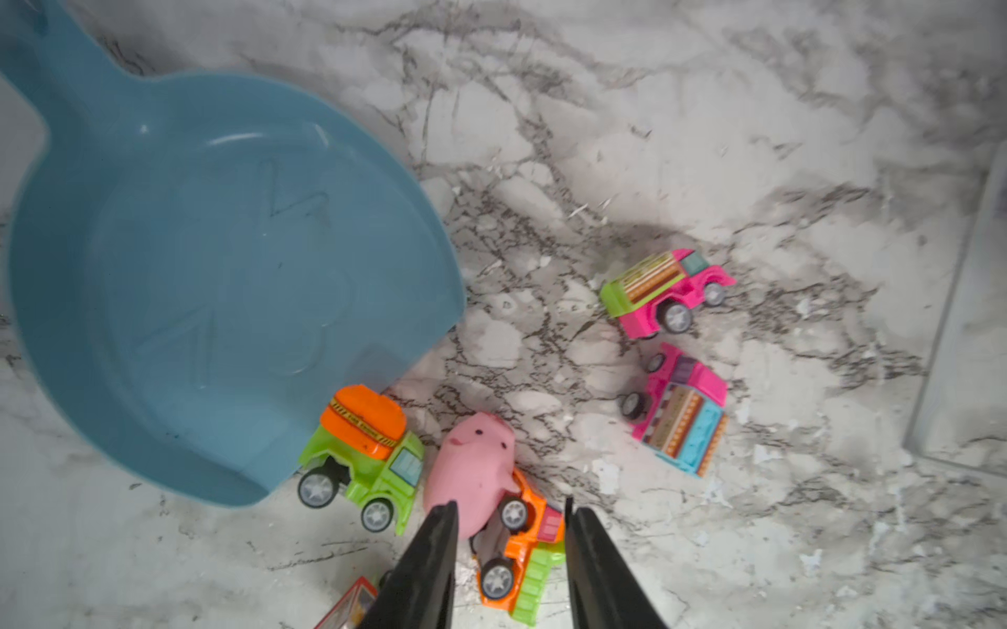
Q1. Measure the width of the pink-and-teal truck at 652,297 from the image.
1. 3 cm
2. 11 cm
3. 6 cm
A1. 1. 3 cm

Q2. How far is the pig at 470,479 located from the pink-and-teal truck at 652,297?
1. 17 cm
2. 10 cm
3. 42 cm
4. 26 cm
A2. 2. 10 cm

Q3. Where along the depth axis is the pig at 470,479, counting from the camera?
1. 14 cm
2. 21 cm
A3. 1. 14 cm

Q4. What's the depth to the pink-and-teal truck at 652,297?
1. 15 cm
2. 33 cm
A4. 1. 15 cm

